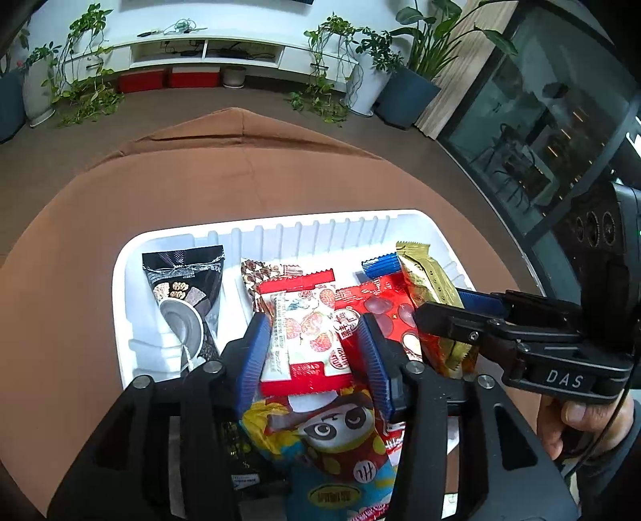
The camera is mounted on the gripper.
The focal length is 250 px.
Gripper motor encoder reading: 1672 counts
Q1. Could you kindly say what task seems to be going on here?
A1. Picking up packets with grippers

Q2. In terms of depth, which comes first from the camera: the cartoon-faced packet at column 341, row 437 or the red packet at column 381, row 309?
A2. cartoon-faced packet

Q3. what is distance of the surface at column 341, row 83 to the camera
Answer in metres. Roughly is fine.
A3. 1.6

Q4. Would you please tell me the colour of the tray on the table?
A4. The tray is white.

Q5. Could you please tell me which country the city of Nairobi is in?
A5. Kenya

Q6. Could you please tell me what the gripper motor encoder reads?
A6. The gripper motor encoder reads 1672 counts.

Q7. Would you say the brown patterned wrapper at column 257, row 276 lies more than 0.08 m from where the camera is?
A7. Yes.

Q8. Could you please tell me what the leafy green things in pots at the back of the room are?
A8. They are potted plants.

Q9. What's the distance from my viewpoint to the surface at column 367, row 59 (metres)? Roughly is fine.
A9. 1.4

